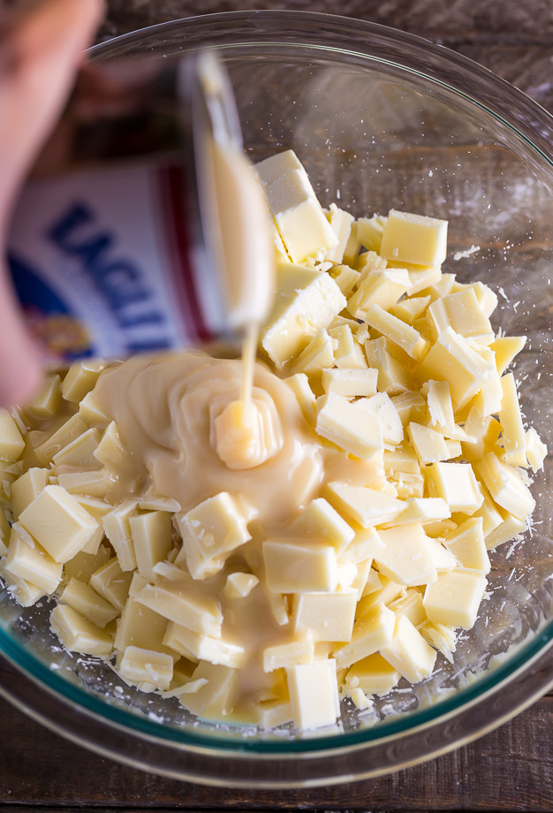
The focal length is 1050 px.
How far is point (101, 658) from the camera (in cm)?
34.2
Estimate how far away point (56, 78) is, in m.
0.239
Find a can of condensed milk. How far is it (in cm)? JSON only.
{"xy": [143, 215], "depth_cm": 23.4}
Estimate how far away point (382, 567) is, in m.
0.340
